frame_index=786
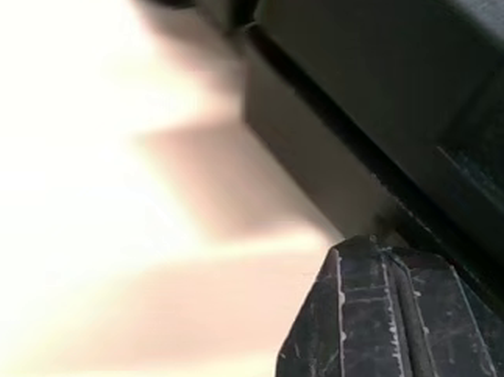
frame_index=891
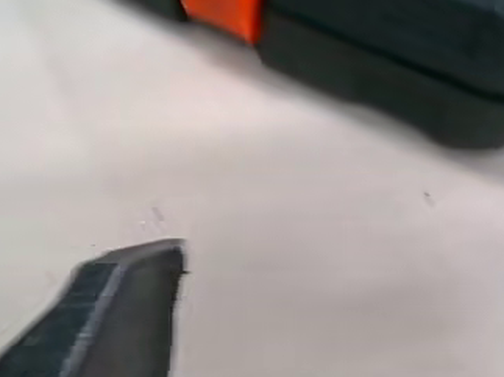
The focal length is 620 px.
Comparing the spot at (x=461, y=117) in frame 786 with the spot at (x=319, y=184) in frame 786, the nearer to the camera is the spot at (x=461, y=117) in frame 786.
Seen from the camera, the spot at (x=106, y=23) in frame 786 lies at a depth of 146 mm.
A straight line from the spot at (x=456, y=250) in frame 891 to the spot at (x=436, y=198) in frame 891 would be 22 mm long.
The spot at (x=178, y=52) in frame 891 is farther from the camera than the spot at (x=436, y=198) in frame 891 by 39 mm.
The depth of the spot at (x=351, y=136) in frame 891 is 213 mm.
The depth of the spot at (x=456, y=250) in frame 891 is 182 mm.
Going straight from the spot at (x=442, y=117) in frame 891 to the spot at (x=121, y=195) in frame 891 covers 109 mm.
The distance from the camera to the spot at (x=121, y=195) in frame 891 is 188 mm.
